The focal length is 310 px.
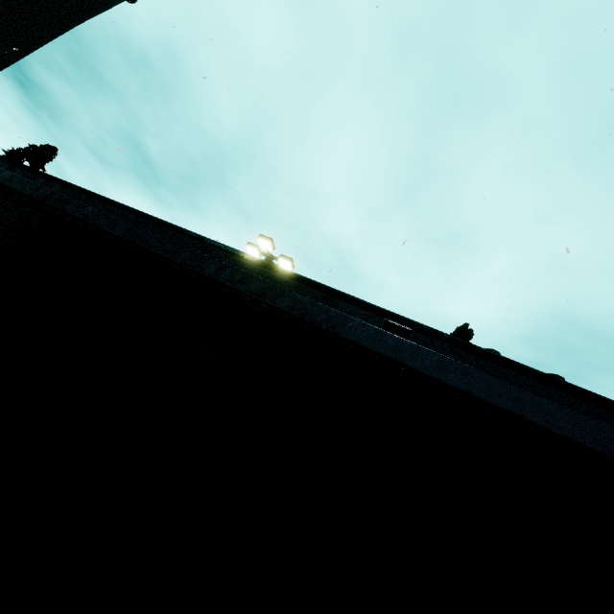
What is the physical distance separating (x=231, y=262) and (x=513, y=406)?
138 centimetres

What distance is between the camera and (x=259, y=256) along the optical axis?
14.5 m

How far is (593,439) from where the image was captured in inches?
40.4

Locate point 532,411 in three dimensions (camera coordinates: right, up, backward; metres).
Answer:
(0.80, -0.37, -1.09)

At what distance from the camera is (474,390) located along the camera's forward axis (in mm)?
1140

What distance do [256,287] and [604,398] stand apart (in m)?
1.41

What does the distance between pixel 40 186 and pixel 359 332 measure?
7.53ft

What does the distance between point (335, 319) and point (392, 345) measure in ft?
0.86

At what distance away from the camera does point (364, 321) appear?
52.2 inches

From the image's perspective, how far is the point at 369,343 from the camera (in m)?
1.27

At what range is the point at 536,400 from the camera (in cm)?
110

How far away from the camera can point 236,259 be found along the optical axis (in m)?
1.63

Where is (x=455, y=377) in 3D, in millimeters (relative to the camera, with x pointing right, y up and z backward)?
(565, -269, -1170)

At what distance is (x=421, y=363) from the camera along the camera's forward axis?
1.21 meters

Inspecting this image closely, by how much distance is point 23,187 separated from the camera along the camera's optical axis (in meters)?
2.04

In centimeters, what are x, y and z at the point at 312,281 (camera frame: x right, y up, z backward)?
(2, 12, -145)
